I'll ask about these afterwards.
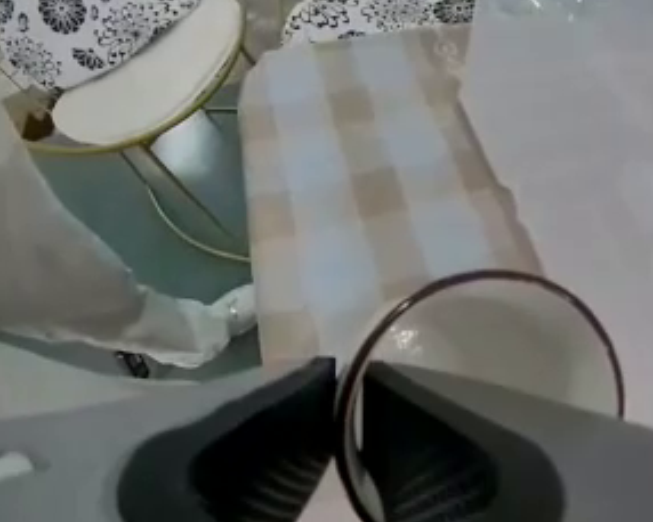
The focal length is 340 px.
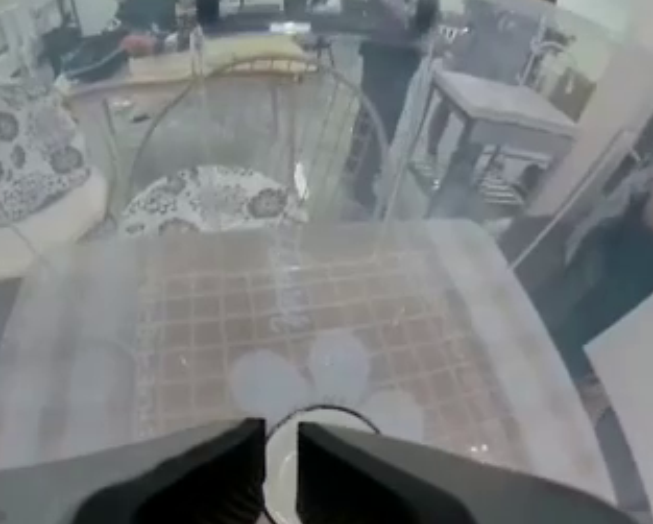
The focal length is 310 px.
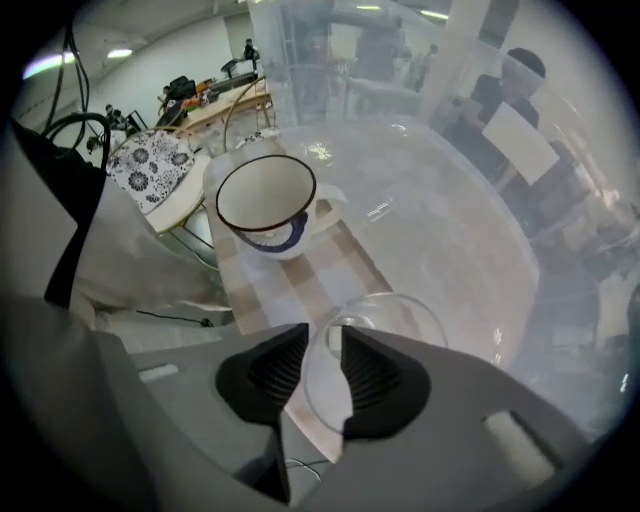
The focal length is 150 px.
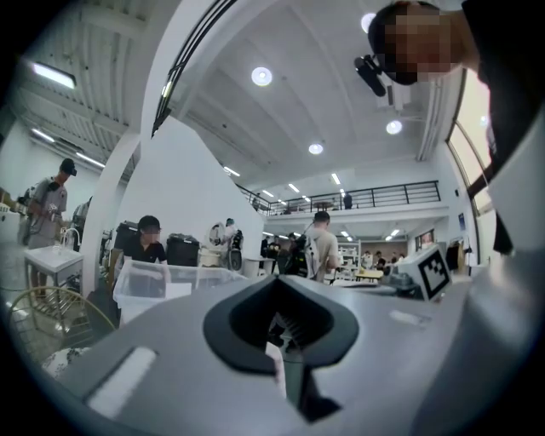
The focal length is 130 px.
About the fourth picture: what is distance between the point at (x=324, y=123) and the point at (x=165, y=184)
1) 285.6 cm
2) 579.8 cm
2
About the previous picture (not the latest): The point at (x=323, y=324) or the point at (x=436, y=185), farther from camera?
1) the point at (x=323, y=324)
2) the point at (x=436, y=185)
2
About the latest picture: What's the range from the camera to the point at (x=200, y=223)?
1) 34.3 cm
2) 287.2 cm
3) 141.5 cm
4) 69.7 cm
2
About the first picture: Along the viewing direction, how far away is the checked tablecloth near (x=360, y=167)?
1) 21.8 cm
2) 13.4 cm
1
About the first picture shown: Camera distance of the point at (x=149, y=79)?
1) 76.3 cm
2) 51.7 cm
2
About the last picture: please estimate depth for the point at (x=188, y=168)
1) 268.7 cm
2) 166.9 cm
1
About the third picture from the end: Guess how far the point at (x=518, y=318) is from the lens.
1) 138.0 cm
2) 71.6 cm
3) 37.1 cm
3
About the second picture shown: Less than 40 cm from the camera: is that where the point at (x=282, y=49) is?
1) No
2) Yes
2
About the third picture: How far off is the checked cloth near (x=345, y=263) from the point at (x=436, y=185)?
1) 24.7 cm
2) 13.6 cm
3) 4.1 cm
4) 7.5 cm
1
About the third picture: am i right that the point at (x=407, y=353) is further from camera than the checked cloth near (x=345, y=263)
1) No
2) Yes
1
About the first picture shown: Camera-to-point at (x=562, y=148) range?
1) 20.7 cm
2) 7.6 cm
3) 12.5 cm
1
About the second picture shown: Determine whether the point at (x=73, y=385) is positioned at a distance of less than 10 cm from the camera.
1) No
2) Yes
1
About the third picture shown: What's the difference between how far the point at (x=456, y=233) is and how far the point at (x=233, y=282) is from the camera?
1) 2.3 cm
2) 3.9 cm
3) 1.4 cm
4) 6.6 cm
2
